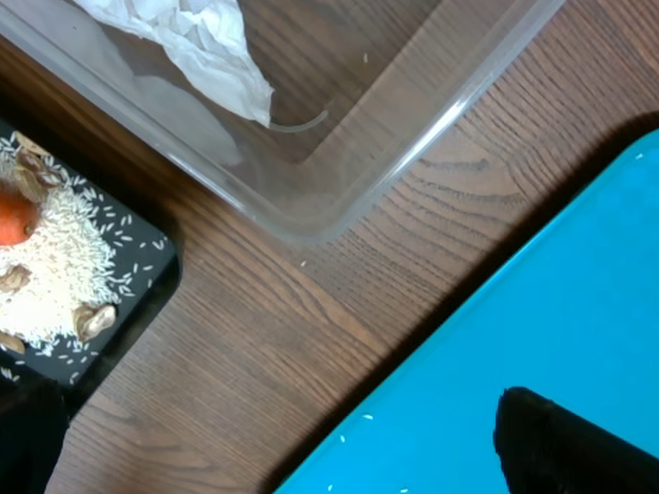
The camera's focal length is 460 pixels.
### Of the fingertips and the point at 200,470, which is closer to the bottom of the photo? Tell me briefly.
The point at 200,470 is closer to the bottom edge than the fingertips.

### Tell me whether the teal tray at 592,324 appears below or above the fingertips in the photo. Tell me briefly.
In the photo, the teal tray at 592,324 is above the fingertips.

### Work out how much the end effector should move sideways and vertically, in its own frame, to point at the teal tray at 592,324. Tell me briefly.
You'd move 198 mm to the right and 100 mm down.

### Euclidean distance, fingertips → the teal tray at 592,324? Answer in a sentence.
The teal tray at 592,324 is located 276 mm from the end effector's fingertips.

